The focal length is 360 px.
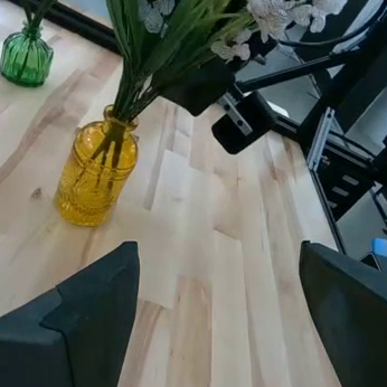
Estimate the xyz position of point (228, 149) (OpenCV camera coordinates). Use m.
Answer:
(0.035, -0.044, 0.367)

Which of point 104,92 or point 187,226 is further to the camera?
point 104,92

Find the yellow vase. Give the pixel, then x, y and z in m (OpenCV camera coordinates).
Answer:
[95,173], at (-0.092, -0.018, 0.338)

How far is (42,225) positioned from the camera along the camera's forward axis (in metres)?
0.365

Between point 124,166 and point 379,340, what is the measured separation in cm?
30.2

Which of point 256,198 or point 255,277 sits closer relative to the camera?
point 255,277

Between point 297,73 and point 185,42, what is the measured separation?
590 millimetres

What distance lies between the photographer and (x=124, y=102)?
30.6 centimetres

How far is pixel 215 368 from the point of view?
34.2 centimetres

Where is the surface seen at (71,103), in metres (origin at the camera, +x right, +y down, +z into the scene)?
(-0.185, -0.136, 0.545)

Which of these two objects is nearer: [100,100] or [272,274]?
[272,274]

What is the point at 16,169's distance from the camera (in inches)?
15.82

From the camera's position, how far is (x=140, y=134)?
22.51 inches

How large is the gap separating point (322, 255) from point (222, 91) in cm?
26.5

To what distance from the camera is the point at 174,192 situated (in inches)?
19.98

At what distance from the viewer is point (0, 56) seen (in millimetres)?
543

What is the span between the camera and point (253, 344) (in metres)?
0.382

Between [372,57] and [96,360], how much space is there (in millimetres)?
843
